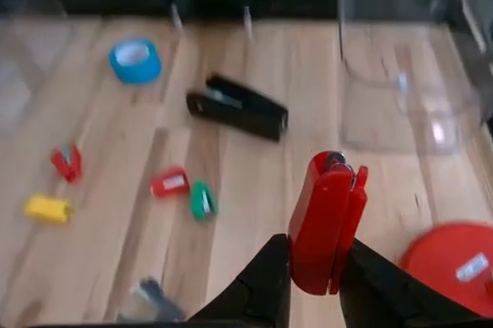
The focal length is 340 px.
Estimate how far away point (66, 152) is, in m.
0.374
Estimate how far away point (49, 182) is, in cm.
37.0
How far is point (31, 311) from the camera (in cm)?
29.9
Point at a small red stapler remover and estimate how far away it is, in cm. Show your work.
Location: (325, 219)
Opposite edges: (293, 213), (355, 233)
Size in pixels = √((355 - 293)² + (233 - 213)²) = 65 px
Real size ≈ 1.9 cm
Depth = focal length · real size / size in pixels = 340 · 1.9 / 65 = 9.9 cm
